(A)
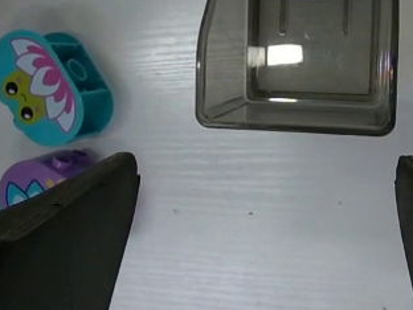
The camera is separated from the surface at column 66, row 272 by eleven centimetres.
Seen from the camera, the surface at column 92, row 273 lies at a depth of twelve centimetres.
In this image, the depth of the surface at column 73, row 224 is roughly eleven centimetres.
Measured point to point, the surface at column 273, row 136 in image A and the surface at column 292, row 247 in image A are six centimetres apart.
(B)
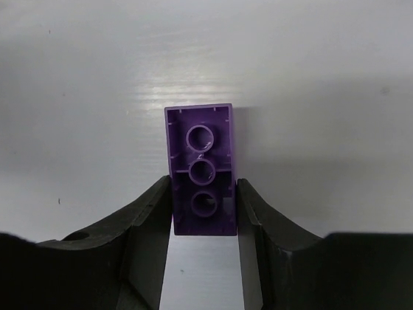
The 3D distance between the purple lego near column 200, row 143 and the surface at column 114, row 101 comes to seven centimetres.
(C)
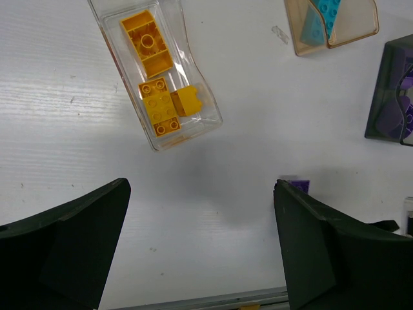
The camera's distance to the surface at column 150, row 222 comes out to thirty-three centimetres.
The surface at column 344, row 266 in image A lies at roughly twenty-seven centimetres from the camera.
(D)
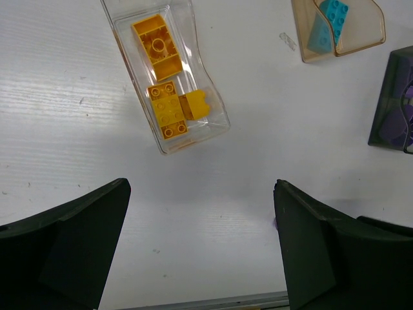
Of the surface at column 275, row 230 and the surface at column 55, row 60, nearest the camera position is the surface at column 55, row 60.
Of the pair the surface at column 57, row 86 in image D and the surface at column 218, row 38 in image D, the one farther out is the surface at column 218, row 38 in image D.
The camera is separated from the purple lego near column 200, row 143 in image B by fourteen centimetres.
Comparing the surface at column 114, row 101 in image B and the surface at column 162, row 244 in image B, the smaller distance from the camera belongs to the surface at column 162, row 244 in image B.
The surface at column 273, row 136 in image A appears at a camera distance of twenty-seven centimetres.
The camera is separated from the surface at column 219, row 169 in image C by thirty-five centimetres.
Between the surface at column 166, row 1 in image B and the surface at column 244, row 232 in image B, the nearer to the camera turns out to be the surface at column 244, row 232 in image B.
